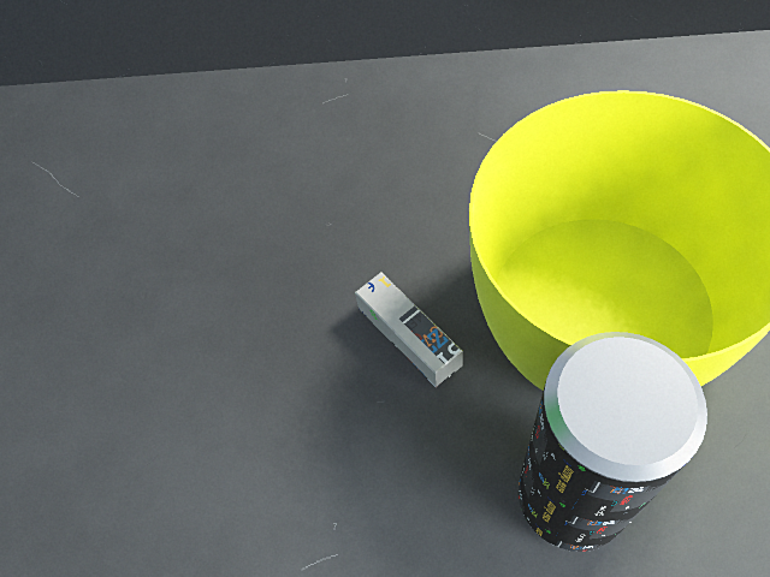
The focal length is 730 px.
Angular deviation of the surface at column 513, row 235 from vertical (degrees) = 16 degrees
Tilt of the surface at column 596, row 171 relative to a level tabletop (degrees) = 80 degrees
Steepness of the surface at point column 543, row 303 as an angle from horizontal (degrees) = 0 degrees
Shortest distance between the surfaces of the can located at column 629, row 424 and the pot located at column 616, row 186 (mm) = 6 mm
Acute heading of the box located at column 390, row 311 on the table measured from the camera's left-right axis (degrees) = 50 degrees
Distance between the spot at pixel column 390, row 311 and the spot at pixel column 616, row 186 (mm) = 148 mm
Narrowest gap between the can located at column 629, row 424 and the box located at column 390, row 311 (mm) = 60 mm
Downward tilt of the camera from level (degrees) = 60 degrees
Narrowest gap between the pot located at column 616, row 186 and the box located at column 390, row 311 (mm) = 18 mm
